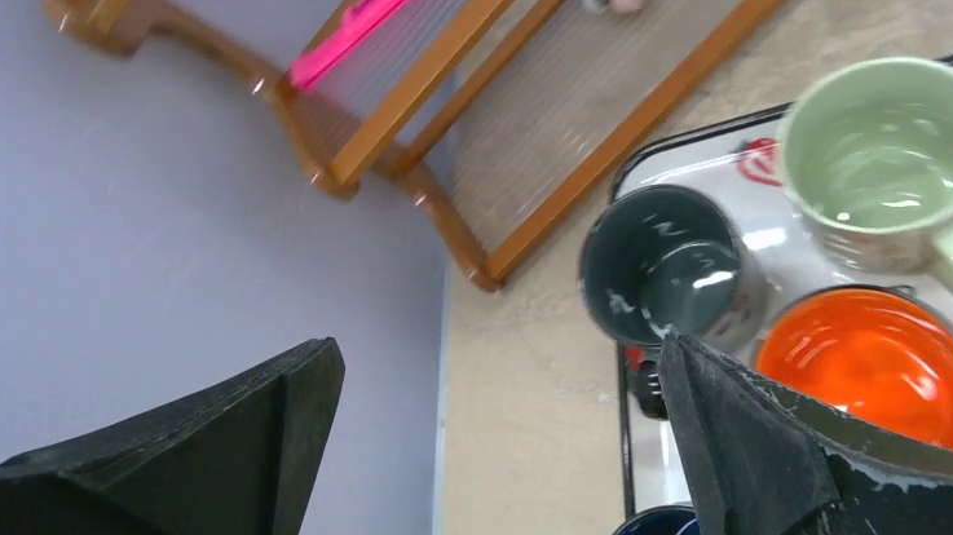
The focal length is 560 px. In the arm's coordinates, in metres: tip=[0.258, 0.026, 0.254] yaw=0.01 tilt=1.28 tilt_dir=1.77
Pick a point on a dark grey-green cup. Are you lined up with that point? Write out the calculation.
Dark grey-green cup: at (661, 266)
Where the gripper would land if it went straight down: (729, 422)
Gap right in the picture ≈ -0.024 m
Gap up in the picture ≈ 0.097 m
Picture right, in the arm's axes = (cos(yaw), sin(yaw)) = (cos(0.01), sin(0.01)) = (1.000, 0.010)
Picture up, in the arm's axes = (-sin(yaw), cos(yaw)) = (-0.010, 1.000)
Move = gap right × picture right + gap up × picture up = -0.024 × (1.000, 0.010) + 0.097 × (-0.010, 1.000) = (-0.025, 0.097) m
New position = tip + move = (0.258, 0.026) + (-0.025, 0.097) = (0.233, 0.123) m
Distance to move = √((-0.025)² + 0.097²) = 0.100 m
Lined up (within 0.02 m)? 0.100 ≥ 0.02, so no
